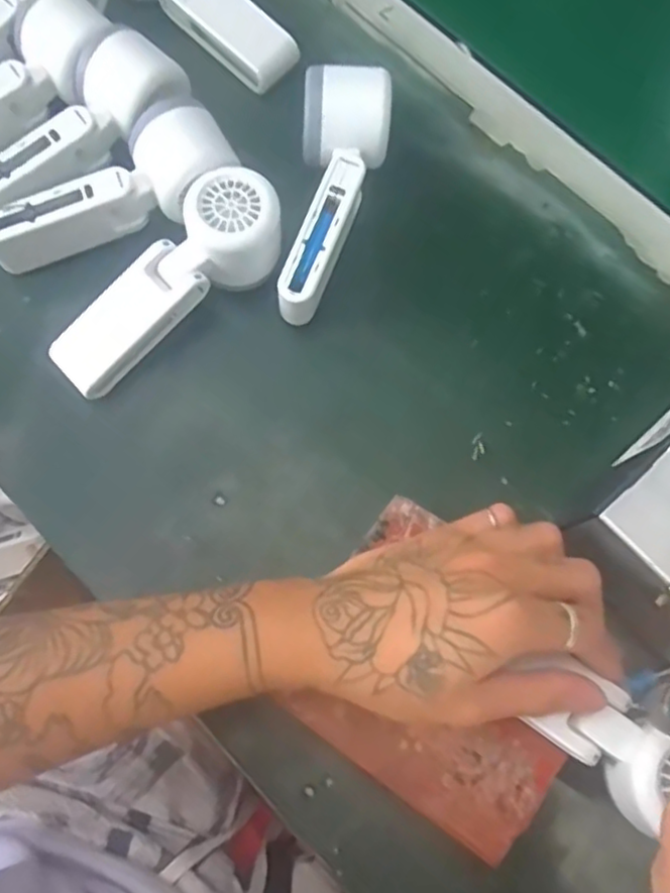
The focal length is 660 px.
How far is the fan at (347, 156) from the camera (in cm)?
41.3
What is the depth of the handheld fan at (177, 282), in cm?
40.8
